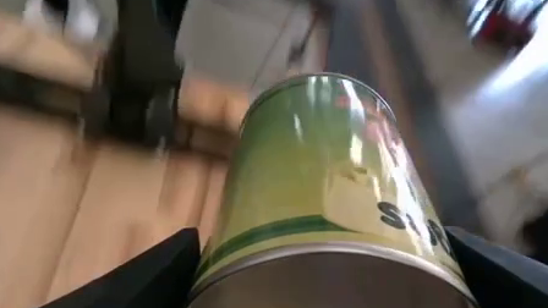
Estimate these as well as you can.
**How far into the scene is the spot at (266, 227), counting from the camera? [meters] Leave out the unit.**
0.082

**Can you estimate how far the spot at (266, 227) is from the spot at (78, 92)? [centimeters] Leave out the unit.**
59.6

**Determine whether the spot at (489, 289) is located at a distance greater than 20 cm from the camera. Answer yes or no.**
no

